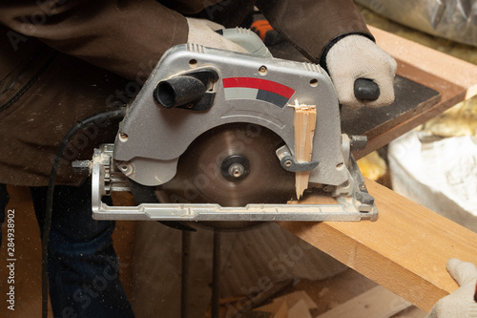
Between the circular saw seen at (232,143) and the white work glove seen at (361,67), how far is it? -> The distance from the white work glove seen at (361,67) to the circular saw seen at (232,143) is 0.202 m.
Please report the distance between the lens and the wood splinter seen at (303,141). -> The distance between the camera and the wood splinter seen at (303,141) comes out to 0.983 m.
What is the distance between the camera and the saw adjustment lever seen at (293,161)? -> From the lens, the saw adjustment lever seen at (293,161) is about 0.991 m away.
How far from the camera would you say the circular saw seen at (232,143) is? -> From where the picture was taken, the circular saw seen at (232,143) is about 0.993 m away.
